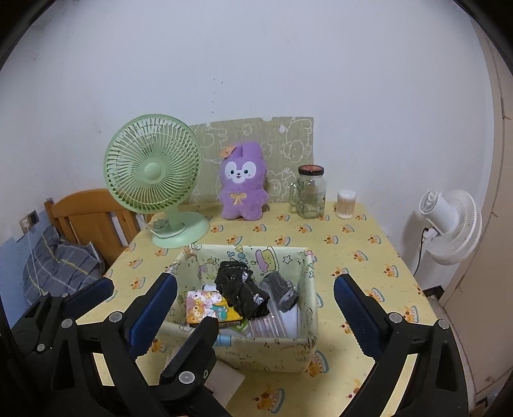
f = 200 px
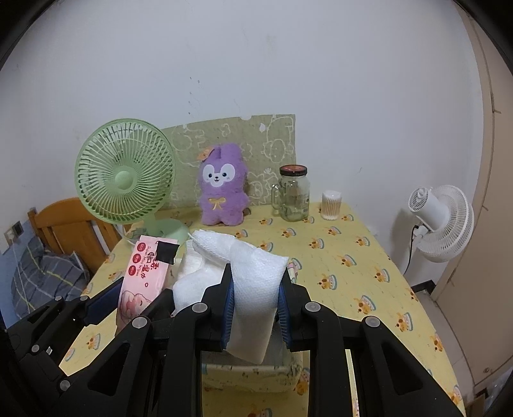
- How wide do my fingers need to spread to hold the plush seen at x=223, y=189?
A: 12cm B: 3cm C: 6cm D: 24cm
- A: 12cm
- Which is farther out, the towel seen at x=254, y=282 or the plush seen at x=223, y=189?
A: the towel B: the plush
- B: the plush
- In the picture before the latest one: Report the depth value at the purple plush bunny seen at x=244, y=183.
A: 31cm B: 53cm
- B: 53cm
